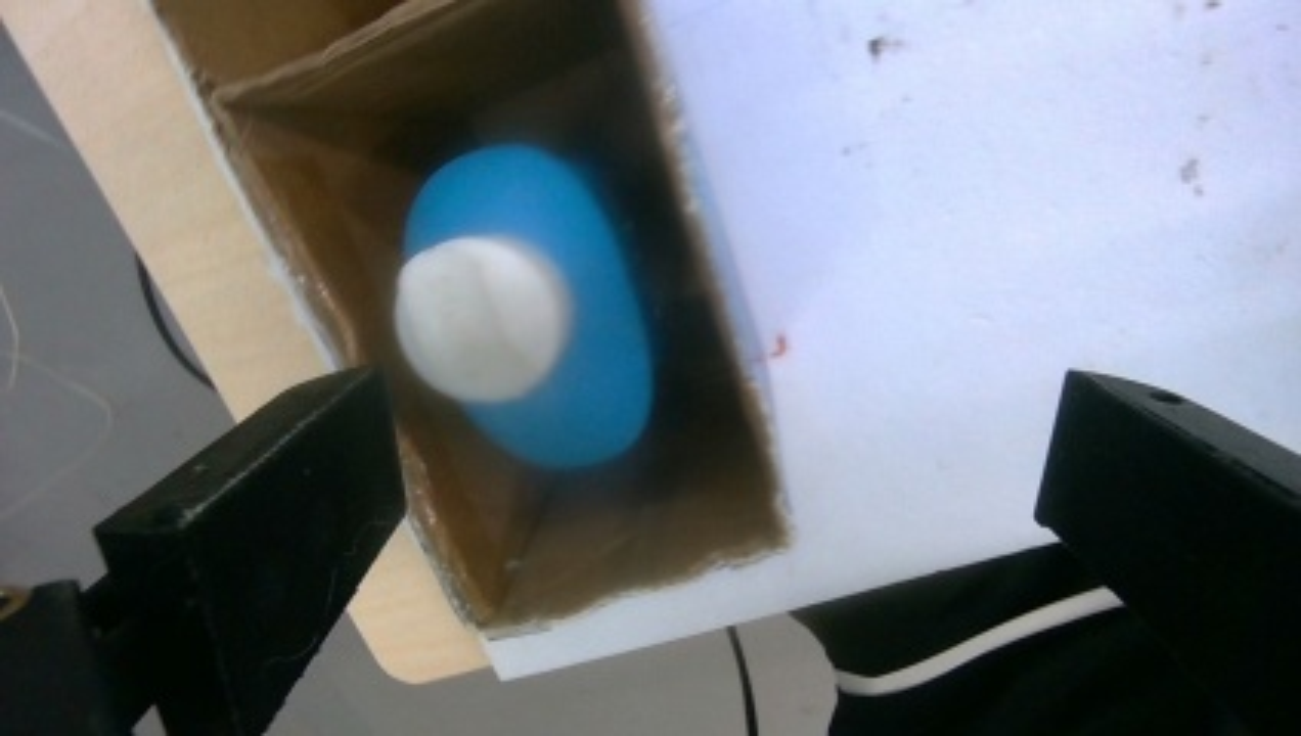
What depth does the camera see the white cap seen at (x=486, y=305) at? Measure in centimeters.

~12.5 cm

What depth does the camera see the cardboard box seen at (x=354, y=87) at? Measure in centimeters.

~17.5 cm

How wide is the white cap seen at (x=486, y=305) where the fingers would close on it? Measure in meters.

~0.033 m

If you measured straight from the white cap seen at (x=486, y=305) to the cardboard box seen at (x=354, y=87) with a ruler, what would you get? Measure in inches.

~3.7 in

